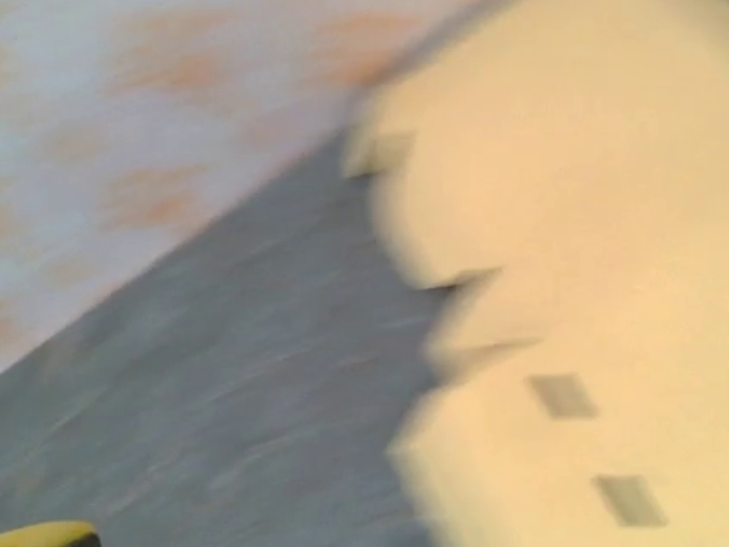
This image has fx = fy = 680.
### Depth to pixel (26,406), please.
It's roughly 17.1 inches from the lens.

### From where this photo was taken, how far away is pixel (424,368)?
I'd say 12.4 inches.

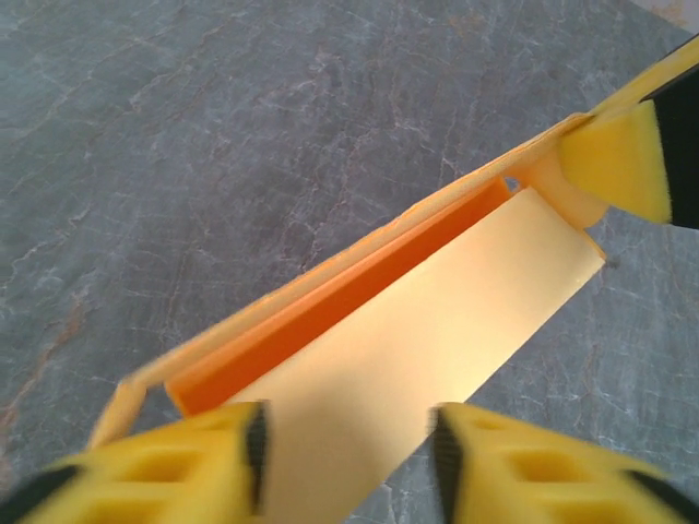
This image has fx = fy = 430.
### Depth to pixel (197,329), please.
It's roughly 8.6 inches from the lens.

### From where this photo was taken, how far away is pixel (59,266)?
I'd say 8.8 inches.

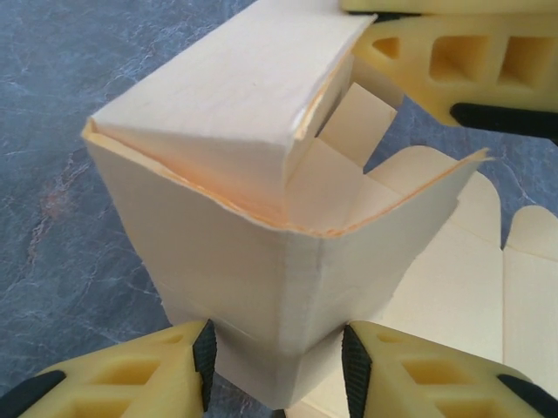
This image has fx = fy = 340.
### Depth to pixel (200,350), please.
It's roughly 3.1 inches from the lens.

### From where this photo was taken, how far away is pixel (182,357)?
I'd say 2.7 inches.

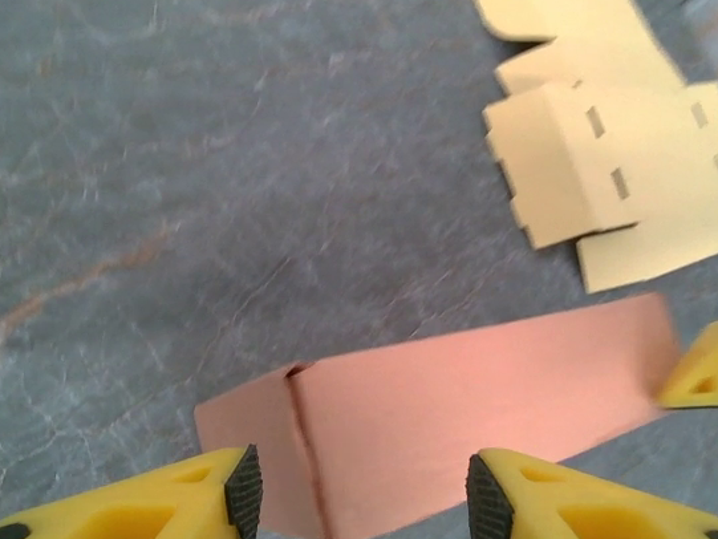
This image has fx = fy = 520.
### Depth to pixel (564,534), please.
It's roughly 2.4 inches from the lens.

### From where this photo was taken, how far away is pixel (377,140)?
I'd say 11.5 inches.

